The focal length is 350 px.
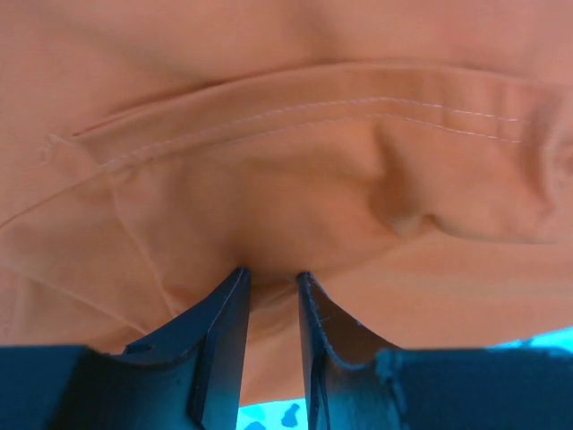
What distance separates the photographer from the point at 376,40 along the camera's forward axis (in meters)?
0.12

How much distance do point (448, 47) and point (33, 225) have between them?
16.7 cm

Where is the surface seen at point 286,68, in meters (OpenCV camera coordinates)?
(-0.002, -0.052, 0.122)

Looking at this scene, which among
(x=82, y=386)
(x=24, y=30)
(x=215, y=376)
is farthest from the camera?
(x=24, y=30)

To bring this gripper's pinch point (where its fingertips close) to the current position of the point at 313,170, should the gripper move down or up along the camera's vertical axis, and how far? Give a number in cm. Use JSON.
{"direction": "up", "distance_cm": 4.3}

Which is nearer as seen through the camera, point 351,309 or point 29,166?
point 29,166

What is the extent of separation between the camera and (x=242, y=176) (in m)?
0.13

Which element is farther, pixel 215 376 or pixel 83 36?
pixel 83 36

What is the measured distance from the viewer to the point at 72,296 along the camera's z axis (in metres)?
0.14

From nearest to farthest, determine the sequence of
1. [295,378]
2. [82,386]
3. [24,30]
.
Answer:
[82,386], [24,30], [295,378]

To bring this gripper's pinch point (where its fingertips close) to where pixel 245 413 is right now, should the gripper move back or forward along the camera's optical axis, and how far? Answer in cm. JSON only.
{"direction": "forward", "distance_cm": 3.7}

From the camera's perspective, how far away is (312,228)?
0.14m

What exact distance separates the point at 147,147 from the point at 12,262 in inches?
2.79

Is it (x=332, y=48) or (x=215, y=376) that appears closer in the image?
(x=215, y=376)

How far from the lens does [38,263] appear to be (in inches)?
5.35

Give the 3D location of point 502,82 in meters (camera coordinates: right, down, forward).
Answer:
(0.082, -0.053, 0.135)

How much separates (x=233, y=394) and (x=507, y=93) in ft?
0.49

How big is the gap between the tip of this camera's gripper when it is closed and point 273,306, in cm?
1.9

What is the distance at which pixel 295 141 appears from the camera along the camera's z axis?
13.2cm

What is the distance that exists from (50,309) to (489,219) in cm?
19.0

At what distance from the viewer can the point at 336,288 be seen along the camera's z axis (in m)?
0.16

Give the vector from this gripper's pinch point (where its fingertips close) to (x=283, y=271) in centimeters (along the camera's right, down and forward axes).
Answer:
(0.4, -0.1, 0.3)

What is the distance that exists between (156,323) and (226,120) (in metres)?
0.09

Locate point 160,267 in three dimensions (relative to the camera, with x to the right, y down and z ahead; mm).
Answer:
(-54, 20, 143)

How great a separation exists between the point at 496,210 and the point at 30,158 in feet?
0.59

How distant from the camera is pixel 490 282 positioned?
167mm

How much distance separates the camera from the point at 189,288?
0.15 metres
